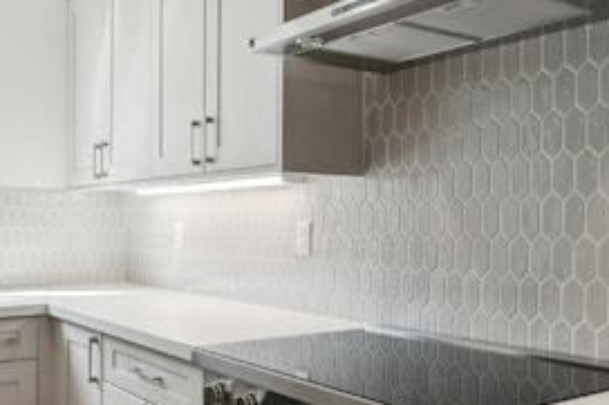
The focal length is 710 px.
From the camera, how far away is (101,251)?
11.5ft

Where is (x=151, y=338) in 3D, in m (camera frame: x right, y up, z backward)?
(-0.44, -0.39, -1.97)

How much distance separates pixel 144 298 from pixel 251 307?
19.5 inches

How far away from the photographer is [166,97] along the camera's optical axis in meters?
2.58

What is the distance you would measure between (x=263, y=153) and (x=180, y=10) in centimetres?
74

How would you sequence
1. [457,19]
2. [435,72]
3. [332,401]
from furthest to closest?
[435,72] → [457,19] → [332,401]

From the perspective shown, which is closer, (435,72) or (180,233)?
(435,72)

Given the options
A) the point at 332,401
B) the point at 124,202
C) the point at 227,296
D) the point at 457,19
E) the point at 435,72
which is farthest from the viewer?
the point at 124,202

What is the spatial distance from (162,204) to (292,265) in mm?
971

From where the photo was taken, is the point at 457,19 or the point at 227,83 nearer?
the point at 457,19

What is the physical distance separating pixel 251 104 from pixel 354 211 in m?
0.48

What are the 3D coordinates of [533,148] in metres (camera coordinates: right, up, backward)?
(0.55, 0.13, -1.87)

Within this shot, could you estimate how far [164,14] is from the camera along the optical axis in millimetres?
2596

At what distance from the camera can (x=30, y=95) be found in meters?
3.31

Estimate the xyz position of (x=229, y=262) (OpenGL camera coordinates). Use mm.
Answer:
(-308, -242, -2816)

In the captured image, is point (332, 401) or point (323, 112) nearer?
point (332, 401)

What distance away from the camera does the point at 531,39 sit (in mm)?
1889

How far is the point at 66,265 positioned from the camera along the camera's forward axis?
3.37 meters

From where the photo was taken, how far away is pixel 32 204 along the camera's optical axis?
3288 millimetres

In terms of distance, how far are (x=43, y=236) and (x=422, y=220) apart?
1992 mm

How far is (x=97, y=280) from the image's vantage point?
347 cm

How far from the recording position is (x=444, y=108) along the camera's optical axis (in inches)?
81.6

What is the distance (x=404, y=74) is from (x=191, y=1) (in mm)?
791
